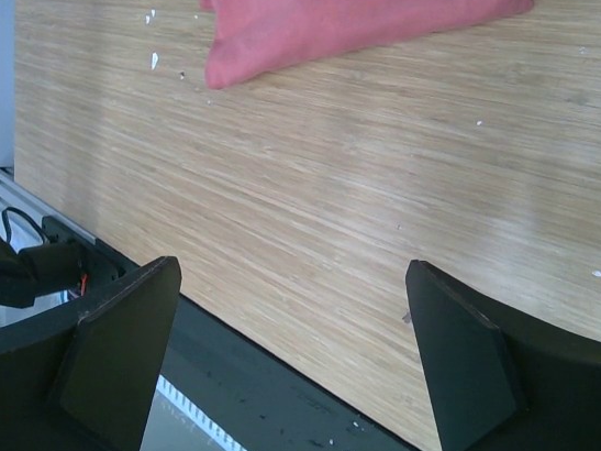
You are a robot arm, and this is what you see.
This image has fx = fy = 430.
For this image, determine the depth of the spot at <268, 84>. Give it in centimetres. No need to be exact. about 34 cm
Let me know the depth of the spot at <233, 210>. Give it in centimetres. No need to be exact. about 38 cm
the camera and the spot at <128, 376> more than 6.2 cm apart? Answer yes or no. yes
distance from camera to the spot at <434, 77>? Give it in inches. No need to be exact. about 10 in
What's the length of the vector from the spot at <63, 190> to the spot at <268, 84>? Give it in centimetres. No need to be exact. about 38 cm
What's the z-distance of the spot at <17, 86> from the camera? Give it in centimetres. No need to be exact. about 62 cm
